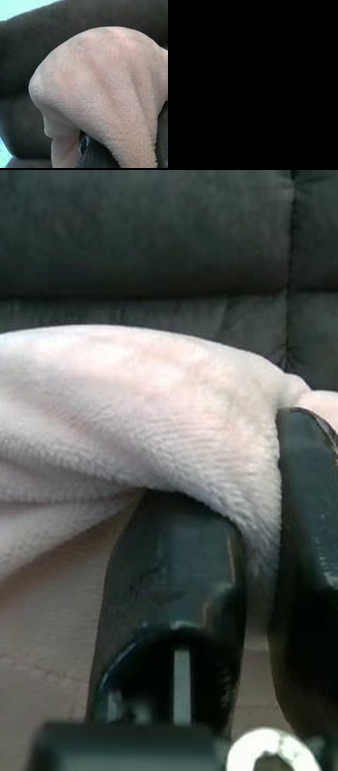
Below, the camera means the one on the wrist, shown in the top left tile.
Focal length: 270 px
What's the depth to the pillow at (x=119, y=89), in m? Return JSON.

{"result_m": 0.065}

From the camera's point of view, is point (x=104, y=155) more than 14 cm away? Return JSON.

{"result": false}

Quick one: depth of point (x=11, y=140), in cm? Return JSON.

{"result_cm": 75.5}

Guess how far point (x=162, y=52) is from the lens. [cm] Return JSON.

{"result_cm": 9.1}

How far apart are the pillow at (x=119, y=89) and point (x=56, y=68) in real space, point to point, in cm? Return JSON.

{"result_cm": 1.9}

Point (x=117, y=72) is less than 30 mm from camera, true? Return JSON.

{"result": false}

